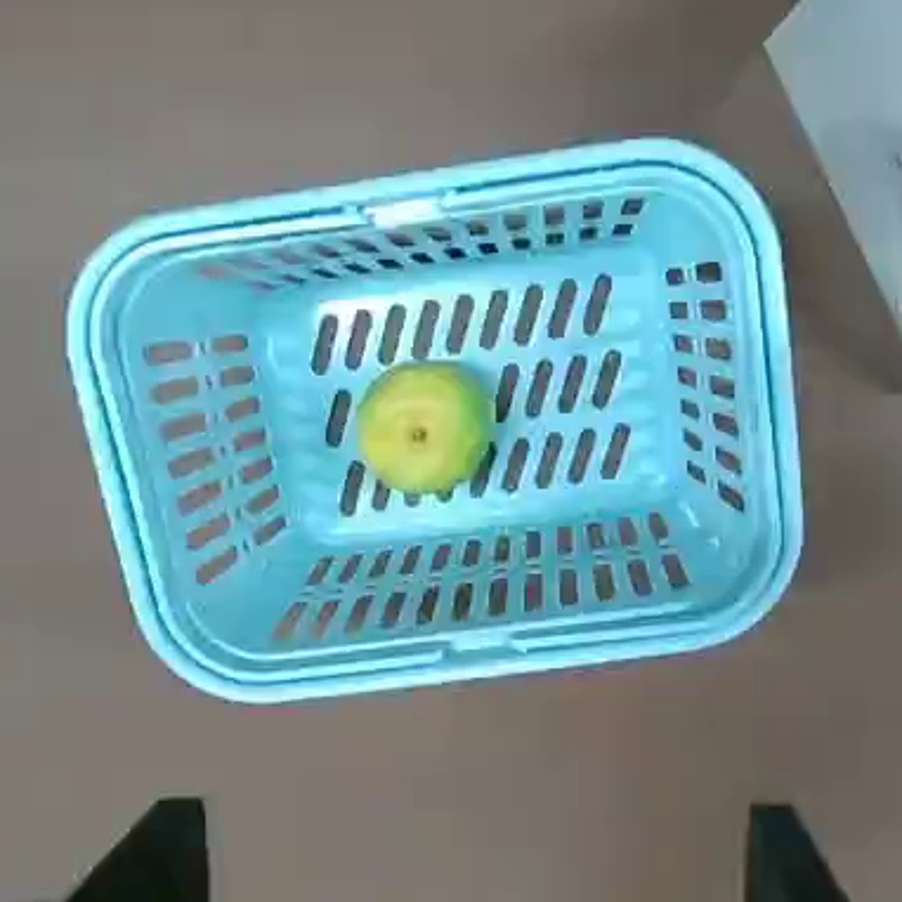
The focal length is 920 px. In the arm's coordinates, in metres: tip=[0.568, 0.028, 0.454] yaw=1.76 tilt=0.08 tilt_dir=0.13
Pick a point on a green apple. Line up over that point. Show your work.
Green apple: at (423, 419)
Where the gripper would land: (532, 454)
Offset right in the picture ≈ -0.061 m
Offset up in the picture ≈ 0.030 m
Picture right, in the arm's axes = (cos(yaw), sin(yaw)) = (cos(1.76), sin(1.76)) = (-0.188, 0.982)
Picture up, in the arm's axes = (-sin(yaw), cos(yaw)) = (-0.982, -0.188)
Move = offset right × picture right + offset up × picture up = -0.061 × (-0.188, 0.982) + 0.030 × (-0.982, -0.188) = (-0.018, -0.066) m
Target = tip + move = (0.568, 0.028) + (-0.018, -0.066) = (0.550, -0.038) m
Distance to move = √((-0.018)² + (-0.066)²) = 0.068 m
Lined up to begin with (within 0.02 m)? 0.068 ≥ 0.02, so no
